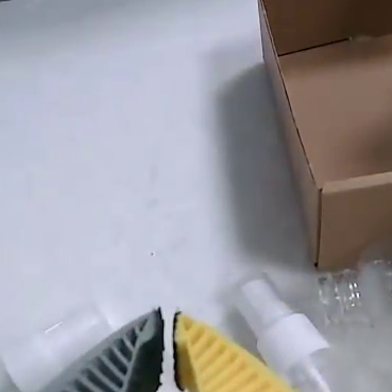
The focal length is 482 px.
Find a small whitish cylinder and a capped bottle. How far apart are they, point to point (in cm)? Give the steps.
Small whitish cylinder: at (48, 349), depth ≈ 19.2 cm
Capped bottle: at (285, 333), depth ≈ 16.5 cm
Gap in the image plane ≈ 8.9 cm
Depth gap = 19.2 - 16.5 = 2.7 cm
Straight-line distance = √(gap in the image plane² + depth gap²) = √(8.9² + 2.7²) = 9.3 cm
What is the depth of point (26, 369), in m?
0.19
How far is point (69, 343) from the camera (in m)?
0.19
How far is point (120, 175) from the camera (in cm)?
24.4
